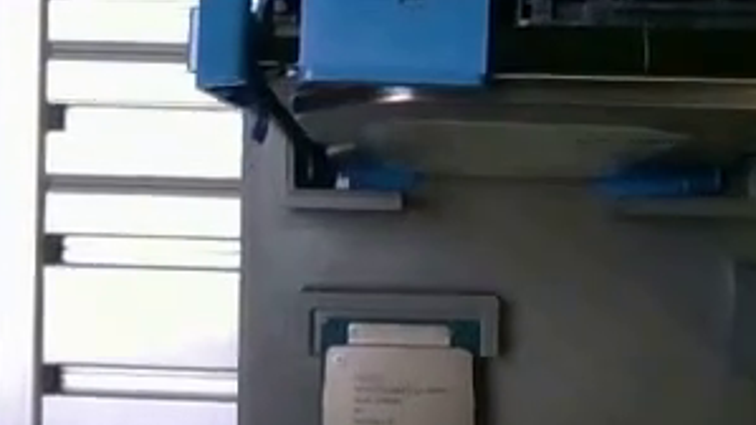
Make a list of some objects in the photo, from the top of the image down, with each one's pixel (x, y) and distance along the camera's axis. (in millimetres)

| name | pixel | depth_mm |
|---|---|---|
| gray plastic block | [299, 198] | 247 |
| gray plastic block | [322, 304] | 277 |

